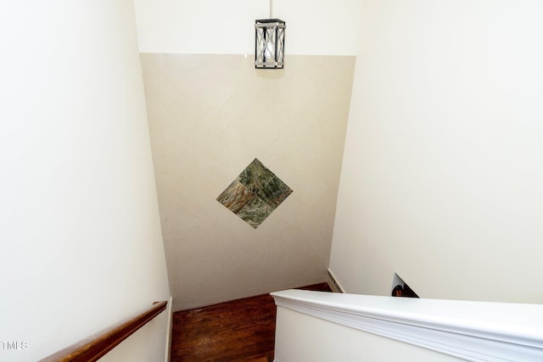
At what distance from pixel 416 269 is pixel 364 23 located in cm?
183

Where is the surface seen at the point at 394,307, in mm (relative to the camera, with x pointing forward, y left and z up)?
(821, -344, -355)

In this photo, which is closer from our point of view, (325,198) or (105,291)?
(105,291)

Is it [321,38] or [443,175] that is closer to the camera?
[443,175]

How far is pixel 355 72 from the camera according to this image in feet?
7.97

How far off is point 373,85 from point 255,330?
8.00 ft

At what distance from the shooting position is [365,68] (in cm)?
229

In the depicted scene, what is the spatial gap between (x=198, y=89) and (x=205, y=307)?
84.7 inches

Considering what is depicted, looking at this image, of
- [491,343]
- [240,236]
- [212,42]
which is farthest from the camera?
[240,236]

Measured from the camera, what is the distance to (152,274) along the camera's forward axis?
2.01 m

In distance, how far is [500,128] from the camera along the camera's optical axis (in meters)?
1.30

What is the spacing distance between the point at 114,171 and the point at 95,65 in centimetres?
44

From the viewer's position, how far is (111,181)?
1.25 m

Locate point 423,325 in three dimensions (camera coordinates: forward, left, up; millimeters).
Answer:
(660, -343, -327)

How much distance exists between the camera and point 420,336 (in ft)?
2.23

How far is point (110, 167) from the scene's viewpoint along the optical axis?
1.25 m

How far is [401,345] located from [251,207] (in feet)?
6.69

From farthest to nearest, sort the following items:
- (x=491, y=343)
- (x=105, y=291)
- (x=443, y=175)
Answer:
(x=443, y=175), (x=105, y=291), (x=491, y=343)

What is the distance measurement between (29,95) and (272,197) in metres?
2.17

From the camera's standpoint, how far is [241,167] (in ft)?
8.30

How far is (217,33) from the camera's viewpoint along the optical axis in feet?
6.86

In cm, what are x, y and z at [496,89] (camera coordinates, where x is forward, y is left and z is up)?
(130, -100, 41)

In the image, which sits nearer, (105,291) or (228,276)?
(105,291)
